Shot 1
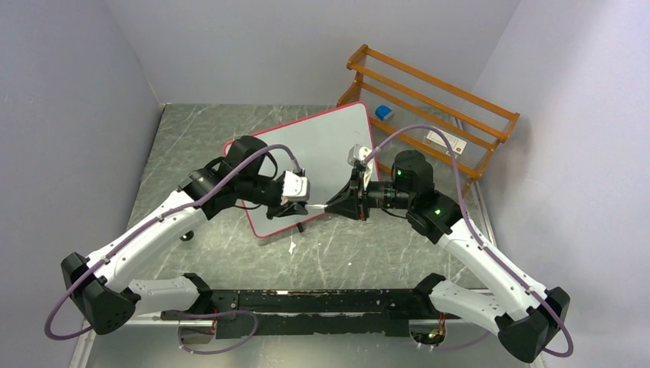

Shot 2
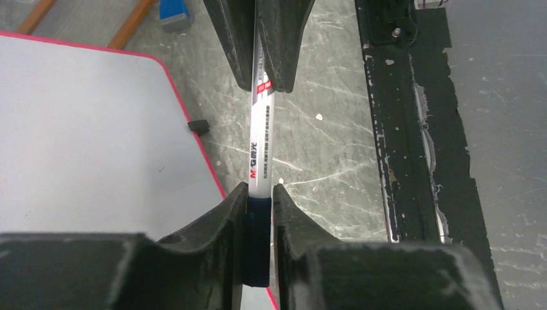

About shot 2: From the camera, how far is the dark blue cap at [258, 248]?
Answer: 11.7 cm.
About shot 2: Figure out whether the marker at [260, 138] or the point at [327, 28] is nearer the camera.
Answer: The marker at [260, 138].
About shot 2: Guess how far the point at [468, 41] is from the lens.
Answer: 39.3 cm.
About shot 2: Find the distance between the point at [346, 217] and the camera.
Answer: 37.1 cm.
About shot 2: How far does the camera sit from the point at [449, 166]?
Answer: 36.3 cm.
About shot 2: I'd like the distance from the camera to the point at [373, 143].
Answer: 38.5 cm.
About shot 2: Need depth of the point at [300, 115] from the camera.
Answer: 40.5 cm.
